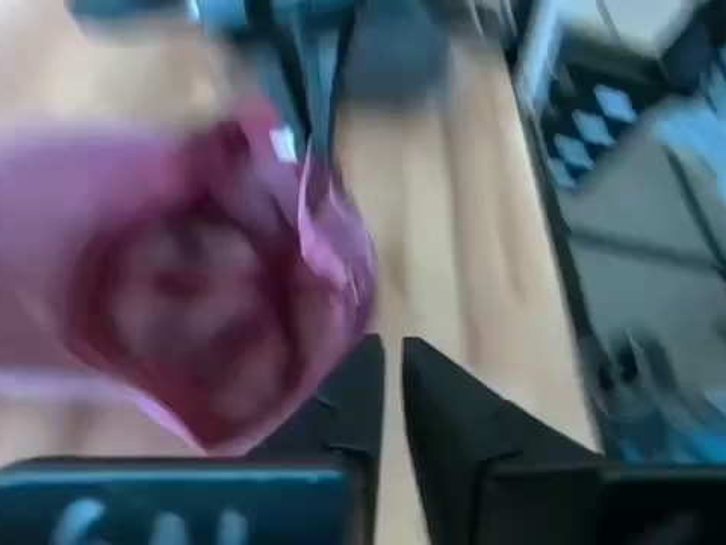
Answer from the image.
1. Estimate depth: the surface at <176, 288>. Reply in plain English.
The depth of the surface at <176, 288> is 291mm.
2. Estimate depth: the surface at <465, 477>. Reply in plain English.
The depth of the surface at <465, 477> is 66mm.
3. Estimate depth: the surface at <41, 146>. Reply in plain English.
The depth of the surface at <41, 146> is 325mm.
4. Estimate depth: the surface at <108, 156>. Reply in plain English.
The depth of the surface at <108, 156> is 317mm.
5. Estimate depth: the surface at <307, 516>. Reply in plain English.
The depth of the surface at <307, 516> is 35mm.
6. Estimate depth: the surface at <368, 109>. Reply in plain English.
The depth of the surface at <368, 109> is 457mm.
